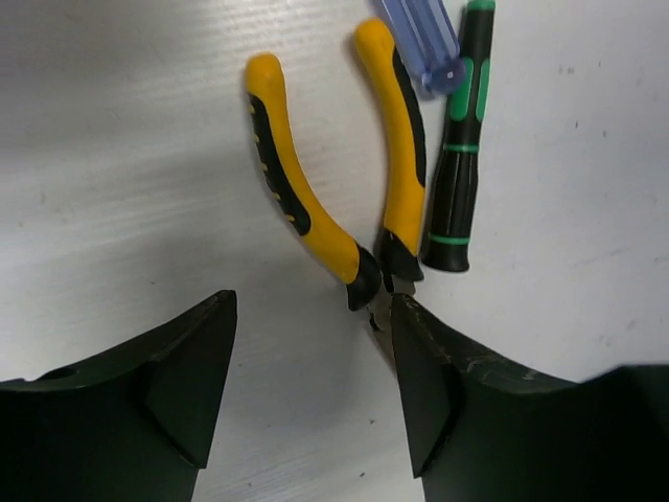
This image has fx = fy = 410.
Exercise: find the lateral displacement from the fingertips to the pliers at (370, 279). (Unit: cm) Return JSON. Positive means right.
Answer:
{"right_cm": 2.2}
Distance, please: fingertips to the dark green-banded screwdriver at (456, 182). (Unit: cm) Return JSON.
Answer:
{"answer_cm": 7.0}
How far does the hand have to reach forward to get level with the pliers at (370, 279)? (Unit: cm) Return JSON.
Answer:
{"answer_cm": 1.2}
